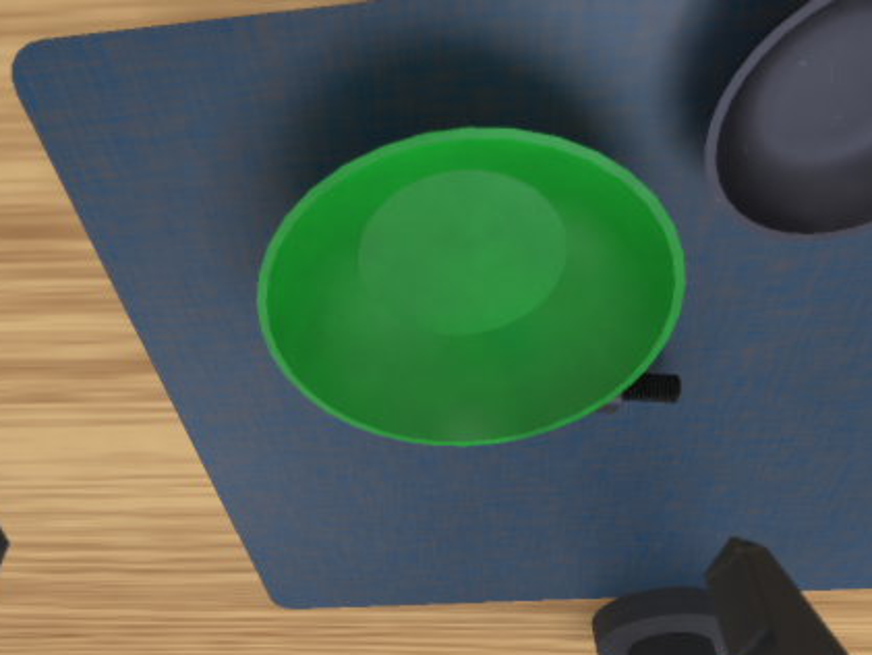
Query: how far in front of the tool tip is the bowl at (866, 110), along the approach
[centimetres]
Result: roughly 15.0 centimeters
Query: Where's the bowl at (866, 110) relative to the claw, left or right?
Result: right
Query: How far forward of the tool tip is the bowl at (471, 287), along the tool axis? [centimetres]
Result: roughly 15.1 centimeters
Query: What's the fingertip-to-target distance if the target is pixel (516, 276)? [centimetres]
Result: roughly 17.2 centimeters
